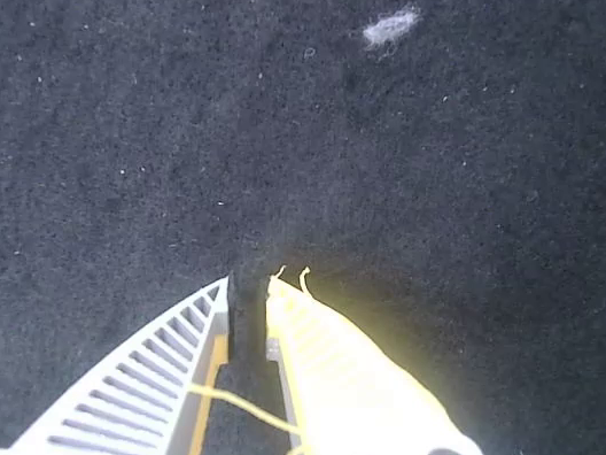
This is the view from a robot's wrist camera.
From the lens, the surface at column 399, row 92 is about 13.4 cm away.
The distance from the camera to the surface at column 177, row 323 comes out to 11.0 cm.
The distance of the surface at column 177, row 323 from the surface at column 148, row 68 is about 6.9 cm.
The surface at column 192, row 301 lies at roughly 11.5 cm from the camera.
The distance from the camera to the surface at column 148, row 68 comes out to 13.7 cm.
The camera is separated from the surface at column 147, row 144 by 13.6 cm.
